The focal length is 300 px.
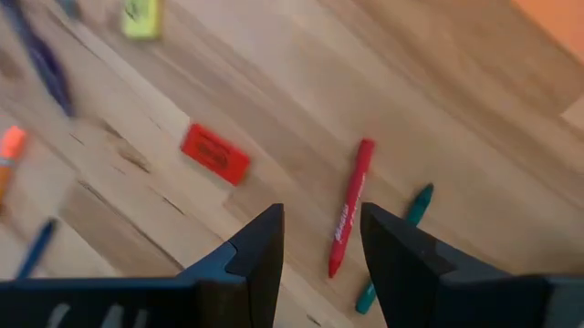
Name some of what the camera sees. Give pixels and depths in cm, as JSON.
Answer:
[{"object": "yellow eraser", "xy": [141, 16], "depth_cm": 19.2}, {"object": "red crayon", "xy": [351, 205], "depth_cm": 17.6}, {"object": "red eraser", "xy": [214, 152], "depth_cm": 19.1}, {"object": "green crayon", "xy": [418, 209], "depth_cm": 16.6}]

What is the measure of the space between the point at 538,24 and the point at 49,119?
12.52 inches

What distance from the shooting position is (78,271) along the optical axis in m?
0.229

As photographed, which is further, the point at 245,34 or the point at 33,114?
the point at 33,114

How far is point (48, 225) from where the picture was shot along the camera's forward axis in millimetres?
231

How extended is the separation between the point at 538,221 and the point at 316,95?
138 mm

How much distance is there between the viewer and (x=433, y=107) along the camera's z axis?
162 millimetres

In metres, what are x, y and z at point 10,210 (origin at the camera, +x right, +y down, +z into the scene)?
(-0.233, 0.036, 0.239)

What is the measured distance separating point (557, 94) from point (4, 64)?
36.6 cm

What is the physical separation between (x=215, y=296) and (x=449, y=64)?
6.56 inches

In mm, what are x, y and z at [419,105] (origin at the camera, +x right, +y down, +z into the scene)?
(67, -33, 163)

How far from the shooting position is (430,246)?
72 mm

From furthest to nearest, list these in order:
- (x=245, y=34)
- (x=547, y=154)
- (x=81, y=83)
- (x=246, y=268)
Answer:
(x=81, y=83)
(x=245, y=34)
(x=547, y=154)
(x=246, y=268)

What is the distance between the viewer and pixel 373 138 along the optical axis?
0.170 m

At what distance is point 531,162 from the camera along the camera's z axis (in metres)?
0.153

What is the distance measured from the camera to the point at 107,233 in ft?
0.719

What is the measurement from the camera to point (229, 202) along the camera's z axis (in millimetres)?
194

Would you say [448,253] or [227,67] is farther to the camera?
[227,67]
